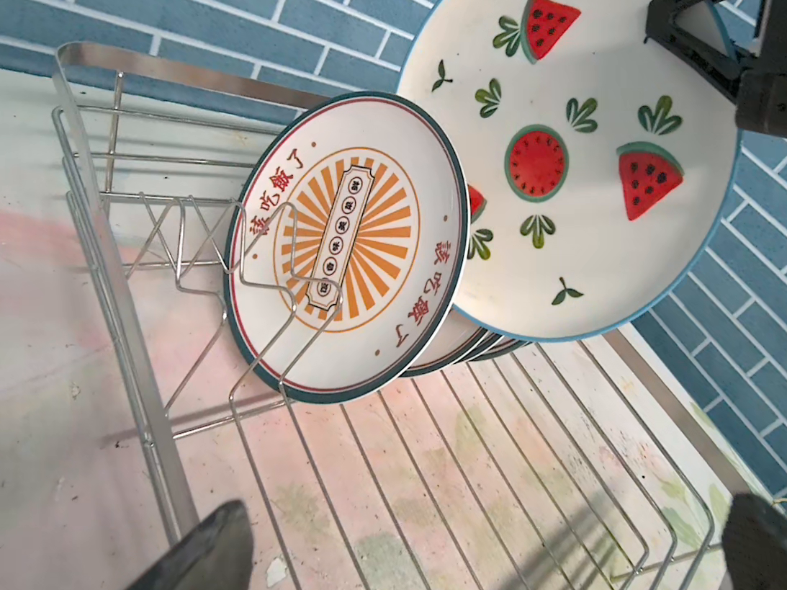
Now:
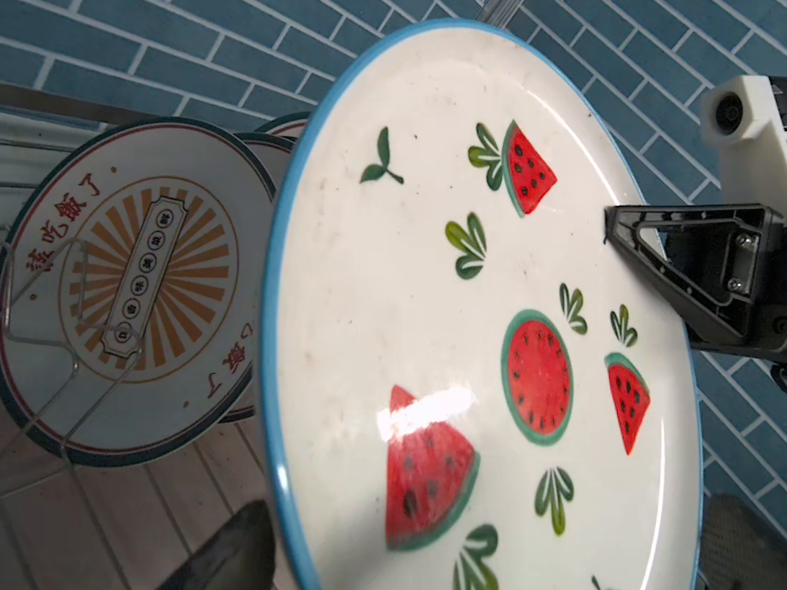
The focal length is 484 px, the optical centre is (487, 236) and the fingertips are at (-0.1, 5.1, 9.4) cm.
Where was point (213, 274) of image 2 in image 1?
[398, 233]
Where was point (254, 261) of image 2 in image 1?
[433, 222]
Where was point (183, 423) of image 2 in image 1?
[374, 370]
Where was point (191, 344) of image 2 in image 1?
[380, 298]
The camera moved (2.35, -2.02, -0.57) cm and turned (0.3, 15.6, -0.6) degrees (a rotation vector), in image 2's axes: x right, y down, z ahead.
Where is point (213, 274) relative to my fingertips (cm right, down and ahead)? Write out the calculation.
Same point in image 1: (398, 233)
Lens distortion: small, but non-square pixels can throw off triangulation
Estimated depth ≈ 27.7 cm
Right of the camera ≈ -15.6 cm
Down from the camera ≈ 1.9 cm
Offset = (right, down, depth) - fingertips = (-15.6, 1.9, 27.7) - (-0.1, 5.1, 9.4) = (-15.5, -3.2, 18.3) cm
Between the fingers? no
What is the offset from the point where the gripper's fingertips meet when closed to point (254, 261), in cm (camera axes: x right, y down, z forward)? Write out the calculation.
Same point in image 1: (433, 222)
Lens distortion: small, but non-square pixels can throw off triangulation
Estimated depth ≈ 27.4 cm
Right of the camera = (x - centre x) × depth / focal length = (254 - 487) × 27.4 / 484 = -13.2 cm
Down from the camera = (y - centre y) × depth / focal length = (261 - 236) × 27.4 / 484 = 1.4 cm
Offset = (right, down, depth) - fingertips = (-13.2, 1.4, 27.4) - (-0.1, 5.1, 9.4) = (-13.1, -3.7, 18.0) cm
Between the fingers? no
